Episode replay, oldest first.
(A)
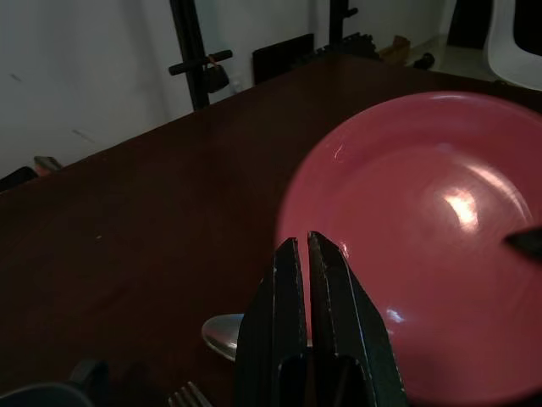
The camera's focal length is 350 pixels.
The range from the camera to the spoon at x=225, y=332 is 258 millimetres.
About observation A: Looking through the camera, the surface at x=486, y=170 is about 200 millimetres away.
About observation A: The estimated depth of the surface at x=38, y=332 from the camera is 292 millimetres.
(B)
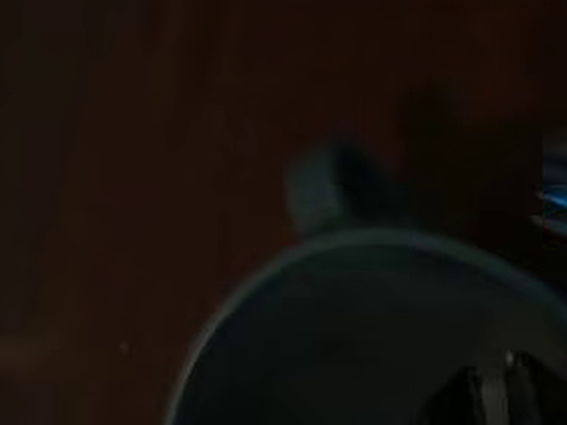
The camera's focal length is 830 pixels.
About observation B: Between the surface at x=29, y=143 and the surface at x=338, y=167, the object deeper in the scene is the surface at x=29, y=143.
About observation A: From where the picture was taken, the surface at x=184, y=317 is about 292 millimetres away.
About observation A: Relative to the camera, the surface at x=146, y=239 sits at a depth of 373 millimetres.
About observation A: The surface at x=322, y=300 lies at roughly 82 millimetres from the camera.
